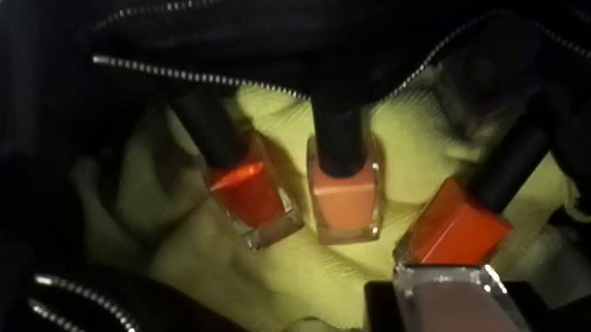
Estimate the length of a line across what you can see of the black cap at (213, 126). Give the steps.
Real span: about 1.6 cm
Endpoints: (192, 140), (229, 116)
Span in the image = sqrt((229 - 192)^2 + (140 - 116)^2) = 44 px
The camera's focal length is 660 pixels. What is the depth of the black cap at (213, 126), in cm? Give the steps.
Distance = focal length * real span / span in the image = 660 * 1.6 / 44 = 24.0 cm
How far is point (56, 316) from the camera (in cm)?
18.1
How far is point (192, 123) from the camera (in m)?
0.24
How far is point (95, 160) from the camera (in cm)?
29.1
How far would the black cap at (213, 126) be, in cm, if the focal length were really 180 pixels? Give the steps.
Distance = focal length * real span / span in the image = 180 * 1.6 / 44 = 6.5 cm
